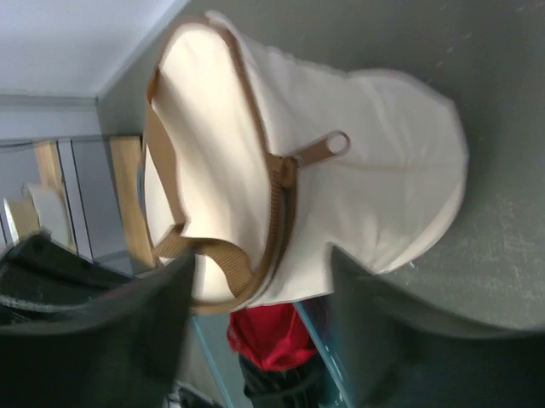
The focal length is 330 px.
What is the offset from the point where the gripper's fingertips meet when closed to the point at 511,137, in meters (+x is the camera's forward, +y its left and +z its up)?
(0.091, -0.177, 0.071)

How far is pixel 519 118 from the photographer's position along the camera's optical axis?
0.768 feet

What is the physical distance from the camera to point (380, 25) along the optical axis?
294mm

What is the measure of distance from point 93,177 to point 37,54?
271 millimetres

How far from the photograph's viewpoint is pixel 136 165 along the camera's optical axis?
0.690 meters

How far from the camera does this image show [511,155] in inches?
9.51

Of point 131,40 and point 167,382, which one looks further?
point 131,40

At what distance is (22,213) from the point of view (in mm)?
553

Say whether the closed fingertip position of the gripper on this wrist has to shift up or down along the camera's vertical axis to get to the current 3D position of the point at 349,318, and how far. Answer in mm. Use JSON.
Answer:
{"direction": "down", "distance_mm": 19}

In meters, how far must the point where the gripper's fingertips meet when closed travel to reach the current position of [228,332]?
0.301

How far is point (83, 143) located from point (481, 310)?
81.7 cm

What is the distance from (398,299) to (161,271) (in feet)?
0.240

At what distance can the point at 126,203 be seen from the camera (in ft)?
2.567

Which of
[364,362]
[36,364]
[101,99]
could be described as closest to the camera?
[36,364]

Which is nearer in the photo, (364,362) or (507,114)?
(364,362)

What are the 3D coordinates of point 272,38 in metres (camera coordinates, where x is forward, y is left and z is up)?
(0.386, -0.001, 0.196)

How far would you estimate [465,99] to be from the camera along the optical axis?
0.840 ft

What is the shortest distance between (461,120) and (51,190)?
638 mm

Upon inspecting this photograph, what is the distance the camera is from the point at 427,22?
26.6 centimetres

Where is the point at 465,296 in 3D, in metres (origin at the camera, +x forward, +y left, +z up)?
(0.283, -0.165, -0.077)

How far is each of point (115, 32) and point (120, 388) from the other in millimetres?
691

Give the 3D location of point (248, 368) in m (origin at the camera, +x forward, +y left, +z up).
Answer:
(0.443, 0.032, -0.216)

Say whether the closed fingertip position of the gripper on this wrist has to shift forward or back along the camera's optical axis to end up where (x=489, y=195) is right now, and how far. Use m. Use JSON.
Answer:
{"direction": "forward", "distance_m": 0.108}

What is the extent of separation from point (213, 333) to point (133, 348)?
45.2 centimetres

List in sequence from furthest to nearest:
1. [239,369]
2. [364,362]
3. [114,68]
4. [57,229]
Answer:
[114,68], [57,229], [239,369], [364,362]

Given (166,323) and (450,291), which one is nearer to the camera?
(166,323)

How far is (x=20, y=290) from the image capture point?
7.94 inches
